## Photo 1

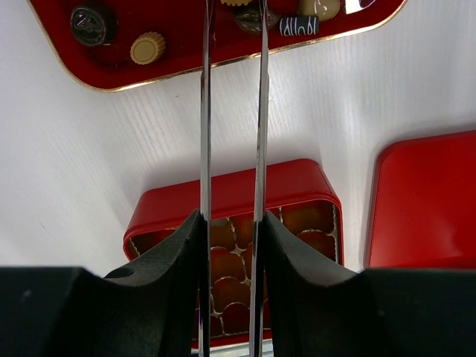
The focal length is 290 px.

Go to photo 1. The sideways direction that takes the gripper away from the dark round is right.
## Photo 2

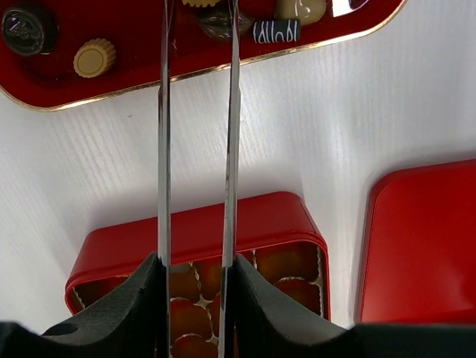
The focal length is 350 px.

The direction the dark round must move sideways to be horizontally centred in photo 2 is right.
